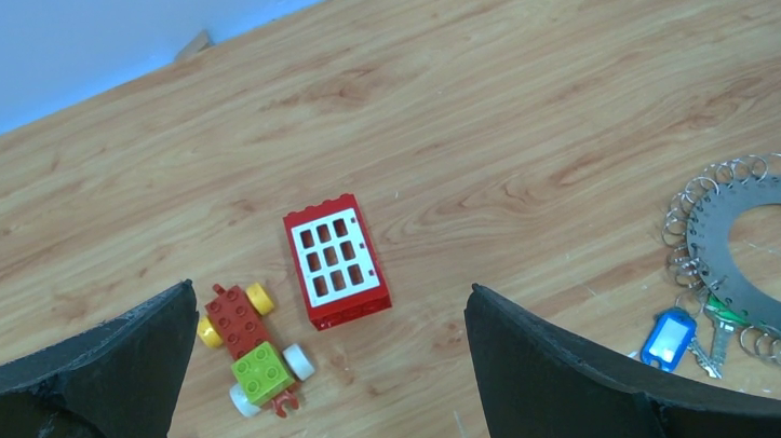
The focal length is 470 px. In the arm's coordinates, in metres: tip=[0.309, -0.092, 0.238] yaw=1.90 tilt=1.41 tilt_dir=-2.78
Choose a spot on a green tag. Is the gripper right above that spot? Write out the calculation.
Green tag: pixel (719, 313)
Where the gripper would land: (396, 411)
Gap right in the picture: about 0.232 m
Gap up in the picture: about 0.058 m
Picture right, in the arm's axes = (cos(yaw), sin(yaw)) = (cos(1.90), sin(1.90)) = (-0.323, 0.946)
Picture up, in the arm's axes = (-sin(yaw), cos(yaw)) = (-0.946, -0.323)
Move = gap right * picture right + gap up * picture up = 0.232 * (-0.323, 0.946) + 0.058 * (-0.946, -0.323) = (-0.130, 0.201) m
New position = tip + move = (0.309, -0.092) + (-0.130, 0.201) = (0.179, 0.109) m
Distance to move = sqrt((-0.130)^2 + 0.201^2) = 0.239 m
Lined up (within 0.02 m)? 0.239 >= 0.02, so no
